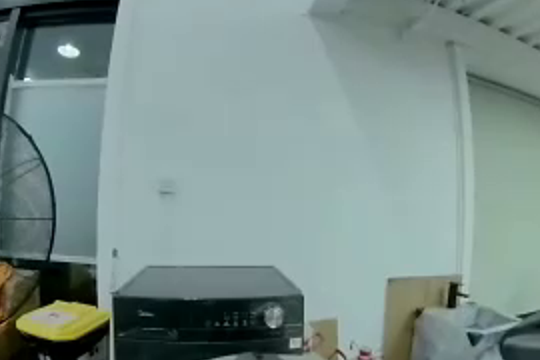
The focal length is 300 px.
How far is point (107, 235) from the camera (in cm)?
153.5
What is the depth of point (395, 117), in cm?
180.4
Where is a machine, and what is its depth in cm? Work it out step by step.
Location: (207, 305)
Endpoints: (112, 327), (302, 296)
Apparent span = sqrt((302 - 112)^2 + (327 - 296)^2) = 193 px
Physical span: about 59.2 cm
Depth = focal length * physical span / apparent span = 300 * 59.2 / 193 = 92.0 cm
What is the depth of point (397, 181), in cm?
179.9
